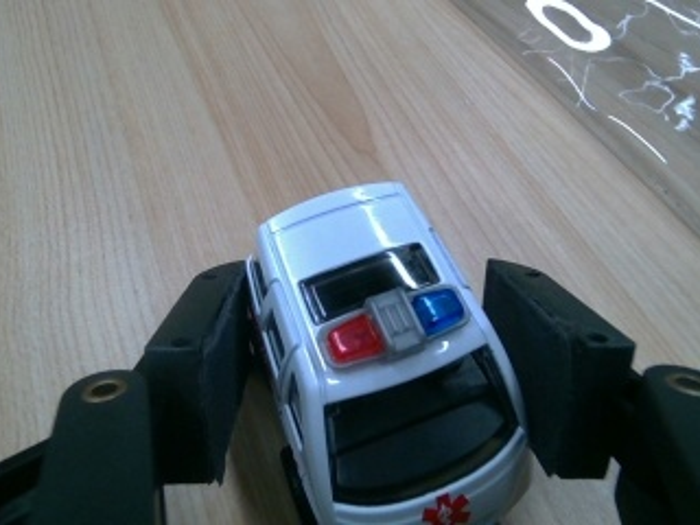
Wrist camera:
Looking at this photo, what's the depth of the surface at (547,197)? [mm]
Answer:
Somewhere near 138 mm.
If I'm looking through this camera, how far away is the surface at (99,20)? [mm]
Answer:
It's roughly 185 mm from the lens.
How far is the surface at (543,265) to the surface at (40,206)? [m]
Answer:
My estimate is 0.144 m.
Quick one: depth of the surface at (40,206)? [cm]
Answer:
Roughly 13.6 cm from the viewpoint.
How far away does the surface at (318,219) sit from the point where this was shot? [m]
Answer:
That's 0.088 m.
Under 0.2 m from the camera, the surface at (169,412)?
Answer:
Yes.
